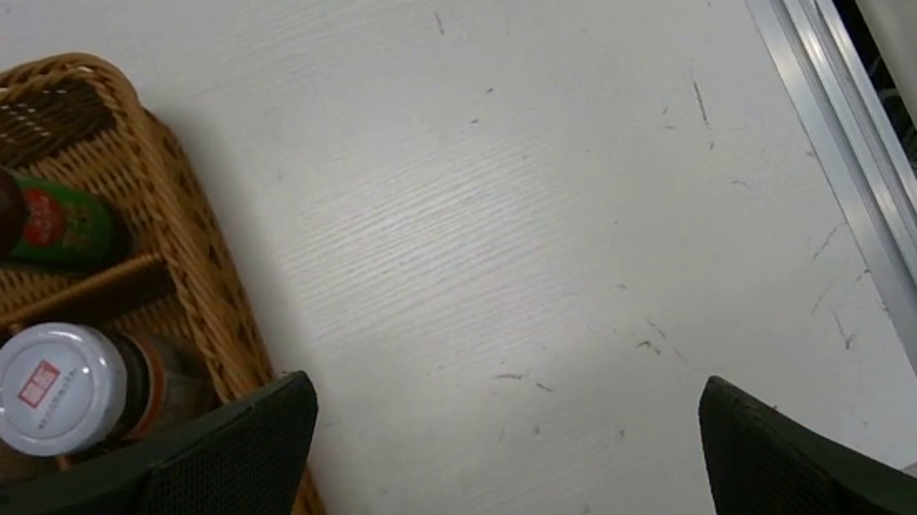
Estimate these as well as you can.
[request] Should the jaws be shifted right to match up with the metal rail at <864, 193>?
[reply] Yes
[request] How far is the metal rail at <864, 193> from me, looking through this camera in inches?
[reply] 16.1 inches
